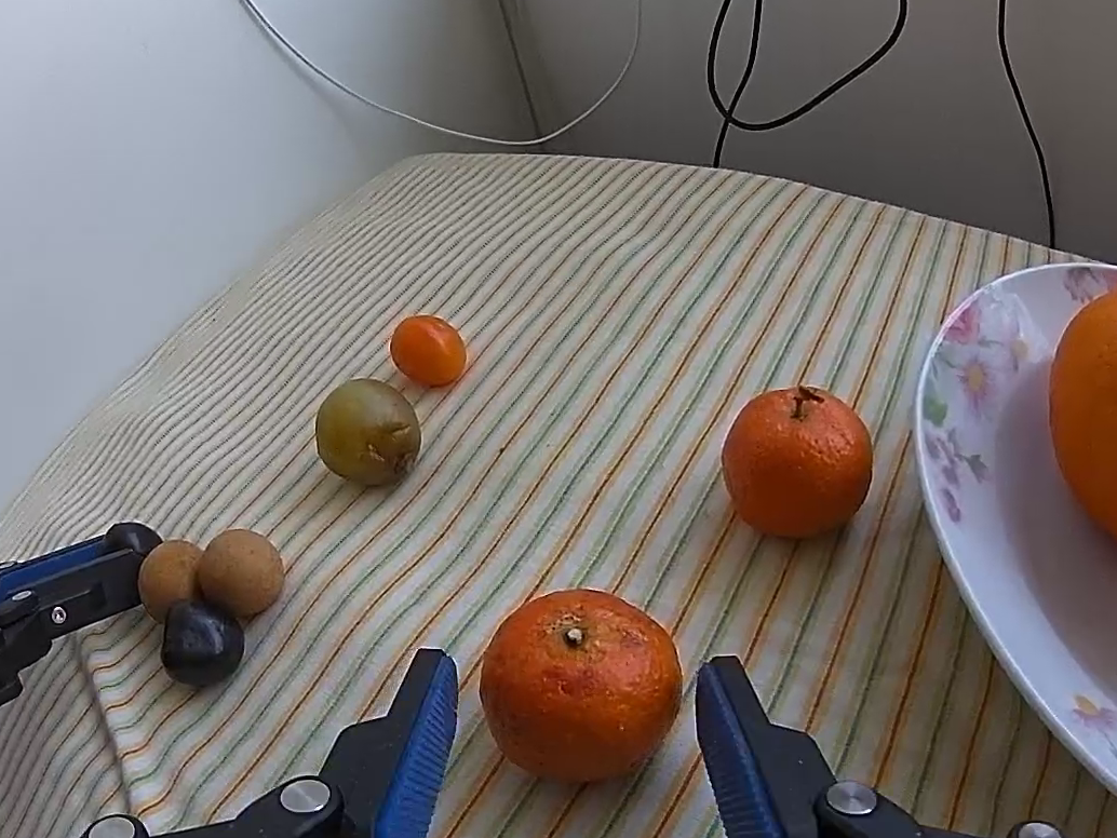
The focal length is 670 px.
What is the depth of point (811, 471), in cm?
14.2
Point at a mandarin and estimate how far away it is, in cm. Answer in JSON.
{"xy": [579, 685], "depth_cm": 11.0}
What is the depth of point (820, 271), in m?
0.228
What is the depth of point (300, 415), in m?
0.241
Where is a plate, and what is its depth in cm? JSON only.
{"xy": [977, 426], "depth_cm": 14.2}
